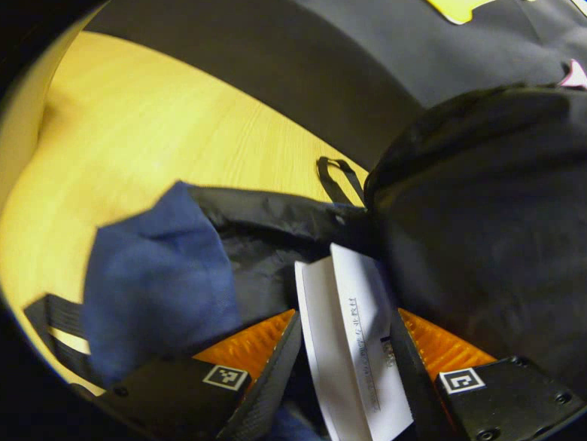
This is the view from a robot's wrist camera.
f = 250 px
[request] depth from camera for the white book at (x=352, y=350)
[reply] Roughly 10.7 centimeters.
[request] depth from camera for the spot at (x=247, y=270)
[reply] Roughly 16.0 centimeters.
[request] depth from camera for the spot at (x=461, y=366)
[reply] Roughly 6.2 centimeters.
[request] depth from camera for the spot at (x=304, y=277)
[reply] Roughly 15.5 centimeters.
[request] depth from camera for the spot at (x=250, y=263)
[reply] Roughly 16.3 centimeters.
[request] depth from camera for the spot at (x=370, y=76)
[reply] Roughly 30.7 centimeters.
